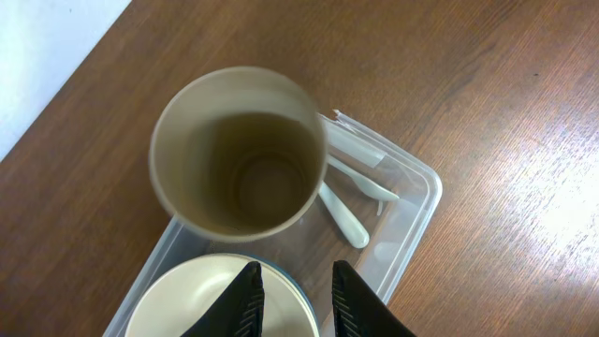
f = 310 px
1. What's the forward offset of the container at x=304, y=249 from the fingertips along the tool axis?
20.0 cm
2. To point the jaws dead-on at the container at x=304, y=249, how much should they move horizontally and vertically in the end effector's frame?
right 0.6 cm and down 16.2 cm
